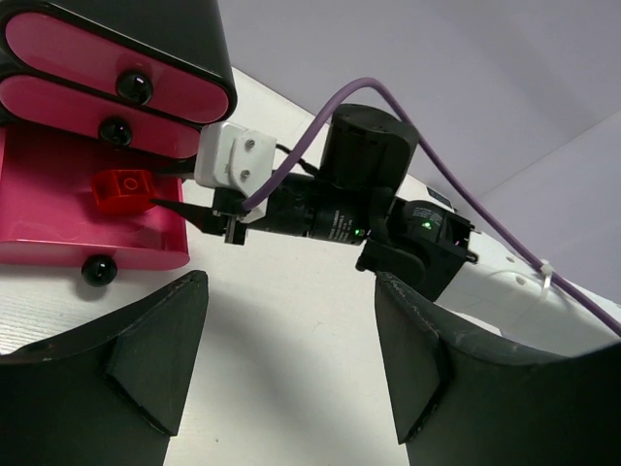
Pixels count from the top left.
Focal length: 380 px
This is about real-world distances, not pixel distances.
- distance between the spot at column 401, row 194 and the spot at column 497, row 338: 84.8 cm
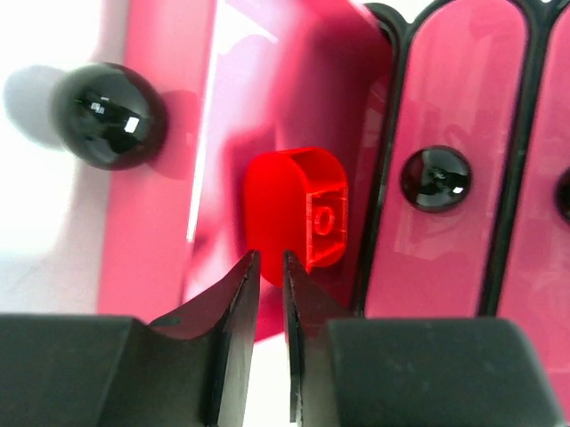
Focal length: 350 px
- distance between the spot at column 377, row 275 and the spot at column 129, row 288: 11.8 cm
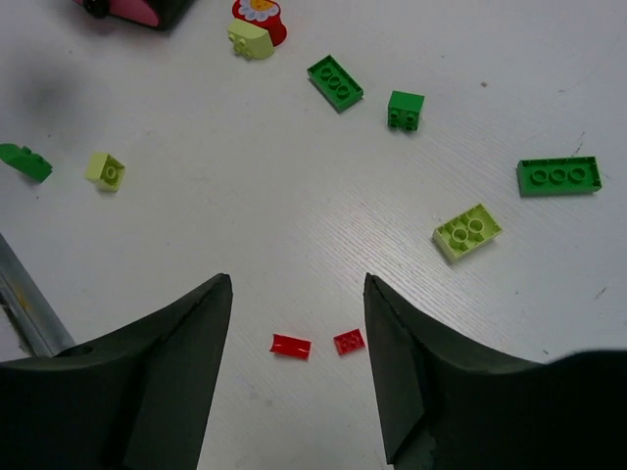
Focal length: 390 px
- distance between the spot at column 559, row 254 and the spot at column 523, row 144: 11.2 cm
